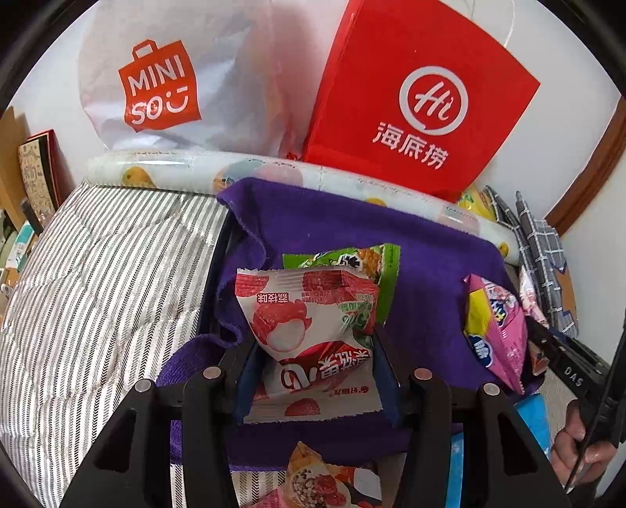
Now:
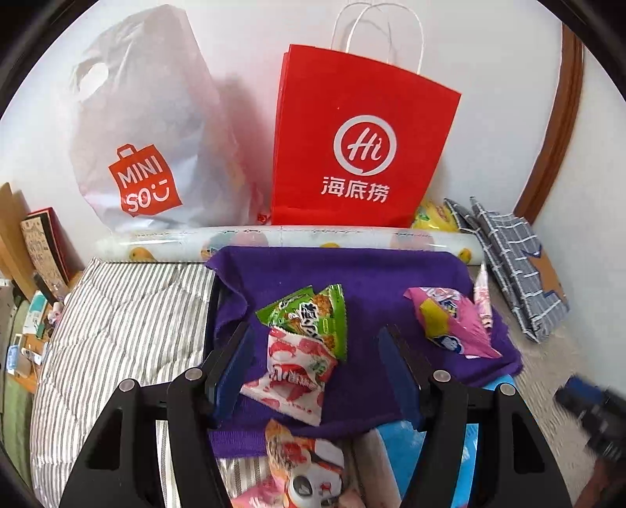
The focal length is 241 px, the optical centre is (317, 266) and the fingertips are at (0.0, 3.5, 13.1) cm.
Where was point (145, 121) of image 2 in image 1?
[178, 14]
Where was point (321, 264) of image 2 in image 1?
[362, 222]
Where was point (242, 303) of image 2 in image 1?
[260, 252]
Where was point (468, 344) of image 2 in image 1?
[496, 358]
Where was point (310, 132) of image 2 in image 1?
[376, 68]
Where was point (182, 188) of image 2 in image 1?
[206, 97]
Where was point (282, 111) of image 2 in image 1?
[349, 36]
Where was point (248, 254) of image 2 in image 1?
[276, 191]
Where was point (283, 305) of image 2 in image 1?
[318, 255]
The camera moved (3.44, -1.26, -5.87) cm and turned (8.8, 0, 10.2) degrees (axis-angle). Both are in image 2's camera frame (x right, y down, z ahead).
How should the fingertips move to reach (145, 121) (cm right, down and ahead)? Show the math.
Same point in image 1: (178, 14)
Lens distortion: too large to triangulate
Depth by eye ≈ 16.6 cm
Right of the camera ≈ -17.7 cm
Down from the camera ≈ -14.9 cm
From the fingertips = (right, down, depth) - fingertips = (-17.7, -14.9, 16.6) - (0.0, 3.5, 13.1) = (-17.7, -18.4, 3.5) cm
Between the fingers? no
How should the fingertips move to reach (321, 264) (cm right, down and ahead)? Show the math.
Same point in image 1: (362, 222)
Lens distortion: small
With the camera's turn undone = (362, 222) rotated by (-8.8, 0, -10.2) degrees = (356, 252)
Parallax in x = 356 - 321 = 35 px
Pixels from centre = 356 - 317 = 39 px
Depth = (focal length * move right - pixels from centre * move ahead) / parallax = (241 * 3.44 - 39 * (-5.87)) / 35 = (829.04 - (-228.93)) / 35 = 1057.97 / 35 = 30.2 cm
Right of the camera = (x - centre x) * depth / focal length = (321 - 317) * 30.2 / 241 = 0.5 cm
Down from the camera = (y - centre y) * depth / focal length = (264 - 266) * 30.2 / 241 = -0.3 cm
From the fingertips = (right, down, depth) - fingertips = (0.5, -0.3, 30.2) - (0.0, 3.5, 13.1) = (0.5, -3.8, 17.1) cm
Between the fingers? no
